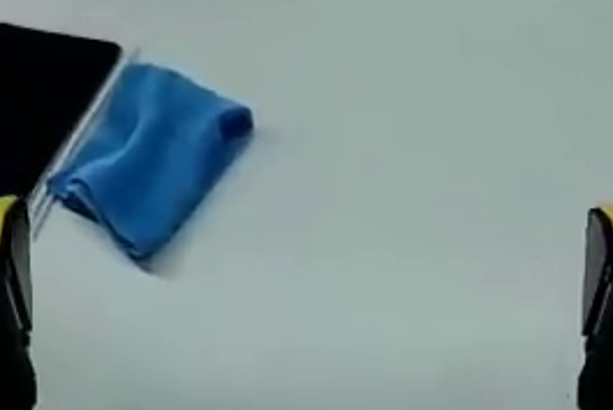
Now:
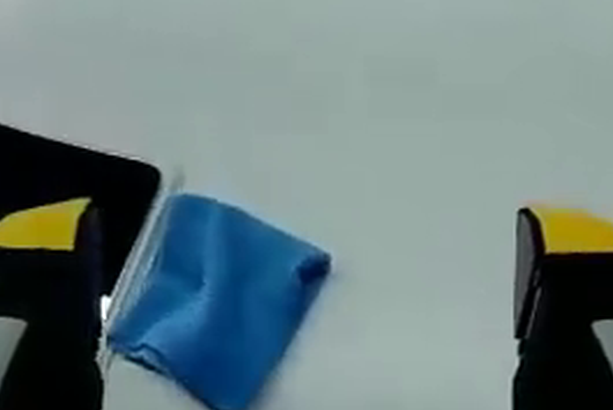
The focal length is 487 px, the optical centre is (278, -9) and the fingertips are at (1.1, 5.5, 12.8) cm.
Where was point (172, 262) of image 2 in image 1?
[114, 119]
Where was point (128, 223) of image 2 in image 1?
[85, 90]
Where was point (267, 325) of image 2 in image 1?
[184, 172]
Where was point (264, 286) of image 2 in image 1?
[186, 134]
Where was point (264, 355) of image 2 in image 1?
[179, 201]
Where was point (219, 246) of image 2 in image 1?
[153, 100]
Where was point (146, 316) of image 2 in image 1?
[84, 159]
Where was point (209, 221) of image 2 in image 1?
[149, 80]
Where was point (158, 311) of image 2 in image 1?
[94, 156]
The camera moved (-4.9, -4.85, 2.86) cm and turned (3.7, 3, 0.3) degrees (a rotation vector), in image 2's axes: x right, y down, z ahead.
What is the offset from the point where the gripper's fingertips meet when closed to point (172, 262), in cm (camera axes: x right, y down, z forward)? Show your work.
Match in image 1: (114, 119)
Lens distortion: too large to triangulate
Estimated depth ≈ 20.9 cm
Right of the camera ≈ -5.2 cm
Down from the camera ≈ 13.3 cm
From the fingertips = (right, down, depth) − fingertips = (-5.2, 13.3, 20.9) − (1.1, 5.5, 12.8) = (-6.3, 7.8, 8.1) cm
Between the fingers? no
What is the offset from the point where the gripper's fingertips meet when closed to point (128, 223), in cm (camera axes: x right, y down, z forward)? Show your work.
Match in image 1: (85, 90)
Lens distortion: too large to triangulate
Estimated depth ≈ 23.6 cm
Right of the camera ≈ -8.2 cm
Down from the camera ≈ 12.7 cm
From the fingertips = (right, down, depth) − fingertips = (-8.2, 12.7, 23.6) − (1.1, 5.5, 12.8) = (-9.3, 7.2, 10.8) cm
Between the fingers? no
